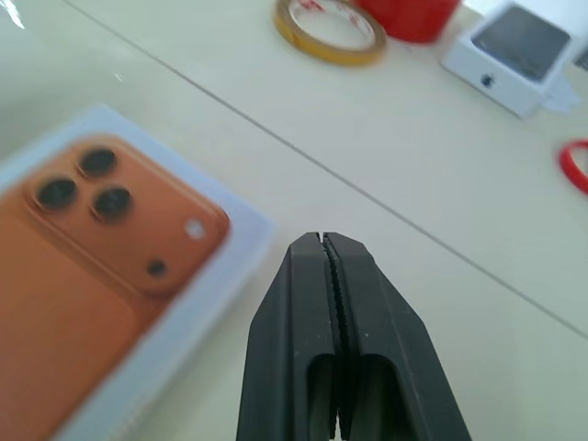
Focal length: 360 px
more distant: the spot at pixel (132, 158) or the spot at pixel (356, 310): spot at pixel (132, 158)
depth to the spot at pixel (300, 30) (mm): 318
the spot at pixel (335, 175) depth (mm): 235
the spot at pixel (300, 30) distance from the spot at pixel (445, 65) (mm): 152
